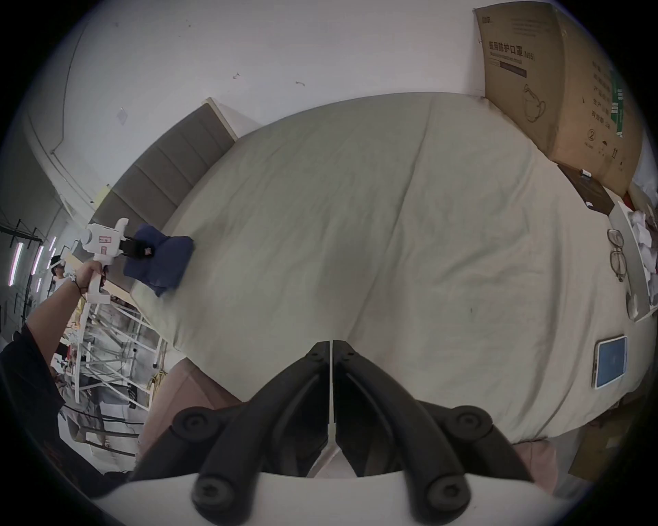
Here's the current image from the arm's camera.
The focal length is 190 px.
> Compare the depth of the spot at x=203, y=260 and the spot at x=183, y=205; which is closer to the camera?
spot at x=203, y=260
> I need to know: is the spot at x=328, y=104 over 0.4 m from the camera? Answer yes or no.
Yes.
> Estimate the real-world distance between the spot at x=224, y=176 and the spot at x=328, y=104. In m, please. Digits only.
0.656
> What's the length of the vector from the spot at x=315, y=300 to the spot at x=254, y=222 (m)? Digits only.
0.255
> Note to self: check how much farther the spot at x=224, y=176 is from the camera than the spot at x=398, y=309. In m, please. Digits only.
0.451
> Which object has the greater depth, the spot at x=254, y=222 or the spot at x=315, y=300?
spot at x=254, y=222
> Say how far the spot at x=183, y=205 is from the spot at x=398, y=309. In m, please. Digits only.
1.003
